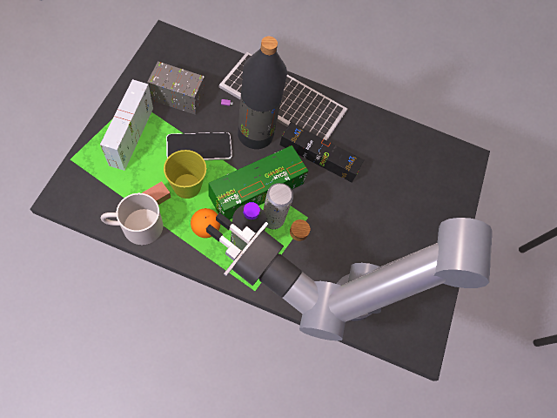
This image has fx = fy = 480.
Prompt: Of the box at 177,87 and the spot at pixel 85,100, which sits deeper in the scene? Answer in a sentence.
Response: Looking at the box at 177,87 and the spot at pixel 85,100, the one further back is the spot at pixel 85,100.

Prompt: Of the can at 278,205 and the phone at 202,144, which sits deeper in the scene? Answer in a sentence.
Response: Looking at the can at 278,205 and the phone at 202,144, the one further back is the phone.

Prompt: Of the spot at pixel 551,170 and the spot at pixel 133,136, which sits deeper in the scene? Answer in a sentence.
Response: Looking at the spot at pixel 551,170 and the spot at pixel 133,136, the one further back is the spot at pixel 551,170.

